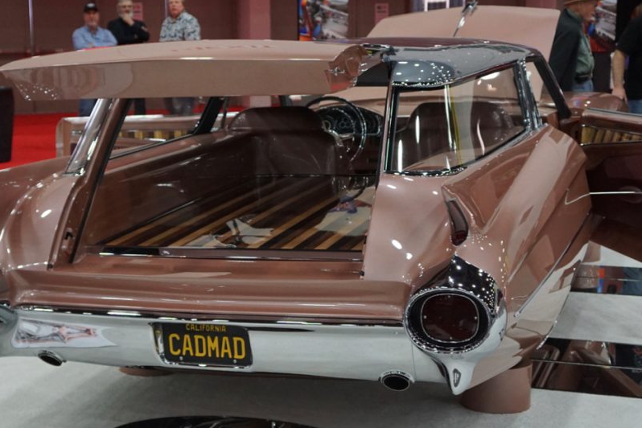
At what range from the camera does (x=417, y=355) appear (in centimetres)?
278

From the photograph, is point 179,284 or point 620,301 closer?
point 179,284

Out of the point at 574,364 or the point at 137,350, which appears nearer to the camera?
the point at 137,350

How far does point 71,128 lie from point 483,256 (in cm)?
407

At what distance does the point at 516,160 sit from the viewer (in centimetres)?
340

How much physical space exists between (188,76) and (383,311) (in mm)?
889

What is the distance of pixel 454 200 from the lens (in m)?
2.93

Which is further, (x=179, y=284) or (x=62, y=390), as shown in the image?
(x=62, y=390)

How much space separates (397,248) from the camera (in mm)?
2860

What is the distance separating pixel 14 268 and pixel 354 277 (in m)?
1.10

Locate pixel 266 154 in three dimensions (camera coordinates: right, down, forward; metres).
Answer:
(-0.27, -0.30, 4.90)

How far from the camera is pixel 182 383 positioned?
3881 mm

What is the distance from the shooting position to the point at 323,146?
15.9 feet

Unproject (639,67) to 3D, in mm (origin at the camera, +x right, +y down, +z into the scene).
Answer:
(2325, -1070, 7143)

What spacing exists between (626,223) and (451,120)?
132 centimetres

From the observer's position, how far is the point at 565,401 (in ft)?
11.9

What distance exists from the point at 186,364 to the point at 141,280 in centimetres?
29

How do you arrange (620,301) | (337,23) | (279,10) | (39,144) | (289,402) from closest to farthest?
1. (289,402)
2. (620,301)
3. (39,144)
4. (337,23)
5. (279,10)

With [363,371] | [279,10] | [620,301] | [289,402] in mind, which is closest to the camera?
[363,371]

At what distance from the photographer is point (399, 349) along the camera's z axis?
2786 mm

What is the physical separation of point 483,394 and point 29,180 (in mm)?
1786

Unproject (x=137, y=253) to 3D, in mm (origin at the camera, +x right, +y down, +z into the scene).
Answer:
(-622, 135, 3320)

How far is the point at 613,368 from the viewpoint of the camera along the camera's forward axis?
4000 millimetres
